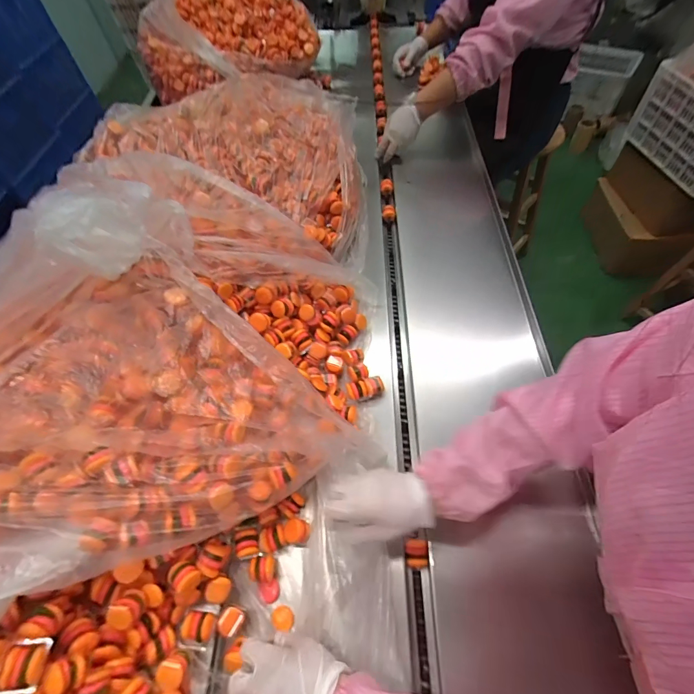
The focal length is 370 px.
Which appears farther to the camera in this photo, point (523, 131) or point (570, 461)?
point (523, 131)

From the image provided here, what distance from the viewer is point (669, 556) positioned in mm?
242

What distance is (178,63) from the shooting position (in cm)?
97.0

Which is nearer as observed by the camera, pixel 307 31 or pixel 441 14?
pixel 307 31

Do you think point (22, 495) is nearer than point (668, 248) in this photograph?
Yes

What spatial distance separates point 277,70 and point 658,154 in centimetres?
149.7

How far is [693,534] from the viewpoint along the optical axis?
0.234m

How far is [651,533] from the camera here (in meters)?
0.255

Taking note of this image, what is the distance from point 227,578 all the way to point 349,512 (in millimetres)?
194

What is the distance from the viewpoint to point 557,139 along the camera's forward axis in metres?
1.324

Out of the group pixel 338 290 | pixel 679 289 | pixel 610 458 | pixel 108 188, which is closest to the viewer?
pixel 610 458

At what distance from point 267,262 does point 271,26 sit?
3.071 feet

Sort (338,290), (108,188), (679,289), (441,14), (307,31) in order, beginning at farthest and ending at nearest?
(679,289) > (441,14) > (307,31) > (338,290) > (108,188)

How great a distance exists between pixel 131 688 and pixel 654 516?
51.3cm

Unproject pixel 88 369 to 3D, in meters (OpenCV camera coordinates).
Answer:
(-0.304, 0.027, 0.431)

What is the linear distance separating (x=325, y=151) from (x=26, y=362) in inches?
26.13

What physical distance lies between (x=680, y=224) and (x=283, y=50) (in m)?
1.637

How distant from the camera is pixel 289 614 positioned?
0.469m

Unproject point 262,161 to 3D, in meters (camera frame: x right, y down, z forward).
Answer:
(-0.173, -0.376, 0.746)

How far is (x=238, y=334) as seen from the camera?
0.492 meters

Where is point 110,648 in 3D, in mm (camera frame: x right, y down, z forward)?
(-260, 332, 404)

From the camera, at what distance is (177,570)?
0.429 meters

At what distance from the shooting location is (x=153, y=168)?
0.643 meters
